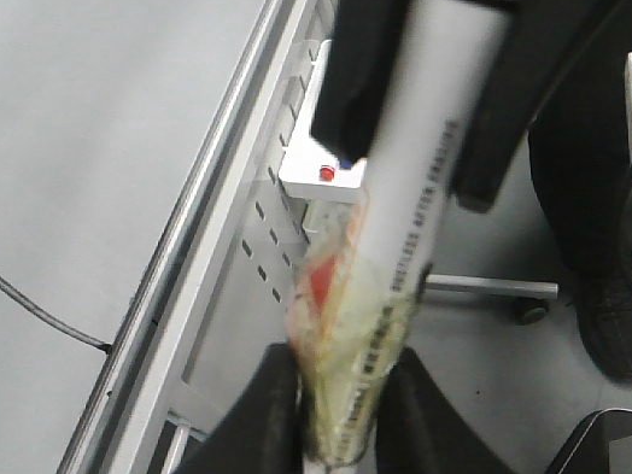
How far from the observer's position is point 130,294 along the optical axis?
13.80 inches

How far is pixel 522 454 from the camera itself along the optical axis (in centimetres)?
105.2

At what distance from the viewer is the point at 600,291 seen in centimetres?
109.1

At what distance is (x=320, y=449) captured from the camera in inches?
4.18

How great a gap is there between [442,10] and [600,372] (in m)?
1.18

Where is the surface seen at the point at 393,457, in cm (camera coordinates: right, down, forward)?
(1.2, 3.3, 9.1)

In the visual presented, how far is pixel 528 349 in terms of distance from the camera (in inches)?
45.33

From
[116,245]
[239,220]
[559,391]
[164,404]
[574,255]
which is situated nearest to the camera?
[116,245]

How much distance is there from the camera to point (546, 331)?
1162 millimetres

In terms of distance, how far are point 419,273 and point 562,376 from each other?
1.14 meters

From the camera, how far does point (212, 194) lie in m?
0.44

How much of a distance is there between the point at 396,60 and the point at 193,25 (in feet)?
1.14

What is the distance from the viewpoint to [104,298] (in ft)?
1.08

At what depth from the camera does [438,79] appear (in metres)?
0.08

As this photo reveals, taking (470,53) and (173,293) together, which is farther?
(173,293)

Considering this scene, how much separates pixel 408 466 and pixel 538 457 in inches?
43.07

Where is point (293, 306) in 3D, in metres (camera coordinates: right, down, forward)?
(-0.004, 0.013, 0.110)

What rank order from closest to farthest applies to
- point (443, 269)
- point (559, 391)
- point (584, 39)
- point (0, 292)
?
point (584, 39), point (0, 292), point (559, 391), point (443, 269)

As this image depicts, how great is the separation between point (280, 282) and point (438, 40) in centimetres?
51.2

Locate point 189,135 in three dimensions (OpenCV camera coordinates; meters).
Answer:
(-0.084, -0.068, 0.399)

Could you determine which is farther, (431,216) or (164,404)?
(164,404)

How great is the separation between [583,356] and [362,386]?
3.783ft

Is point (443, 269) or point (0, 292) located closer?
point (0, 292)
